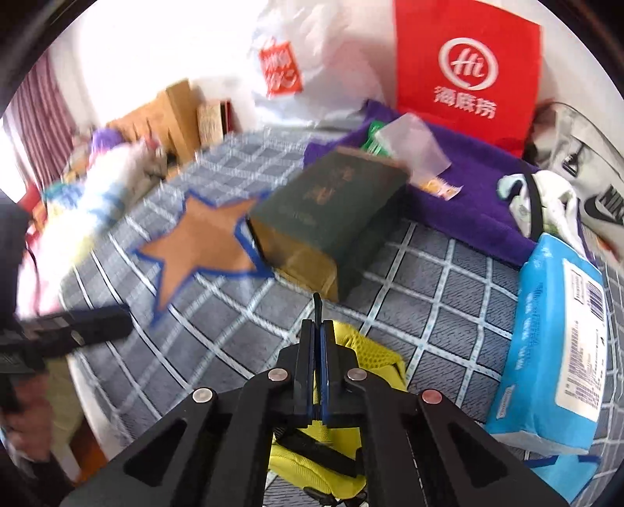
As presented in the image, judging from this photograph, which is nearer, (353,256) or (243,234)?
(353,256)

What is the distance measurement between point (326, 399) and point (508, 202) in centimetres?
30.9

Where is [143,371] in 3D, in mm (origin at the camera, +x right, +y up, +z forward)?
(-149, -91, 151)

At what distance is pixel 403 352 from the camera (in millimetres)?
151

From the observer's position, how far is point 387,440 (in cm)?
4.8

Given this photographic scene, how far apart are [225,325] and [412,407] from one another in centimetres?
14.9

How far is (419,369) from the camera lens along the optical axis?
0.141 m

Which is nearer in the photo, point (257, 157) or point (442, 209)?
point (442, 209)

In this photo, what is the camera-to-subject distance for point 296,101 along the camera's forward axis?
1.045 feet

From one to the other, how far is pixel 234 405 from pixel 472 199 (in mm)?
294

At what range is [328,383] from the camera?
0.075m

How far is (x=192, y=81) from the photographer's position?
590mm

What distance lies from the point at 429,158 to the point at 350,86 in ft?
0.556

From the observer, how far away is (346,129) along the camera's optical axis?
354mm

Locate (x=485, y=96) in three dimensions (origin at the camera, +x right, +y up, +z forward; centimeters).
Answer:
(24.3, 24.4, 21.4)

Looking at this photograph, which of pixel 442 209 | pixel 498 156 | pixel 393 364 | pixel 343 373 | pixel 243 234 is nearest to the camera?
pixel 343 373

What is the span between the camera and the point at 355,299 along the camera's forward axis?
0.179m

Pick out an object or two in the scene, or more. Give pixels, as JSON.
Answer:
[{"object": "yellow mesh pouch", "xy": [363, 351]}, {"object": "thin black strap", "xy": [318, 308]}]
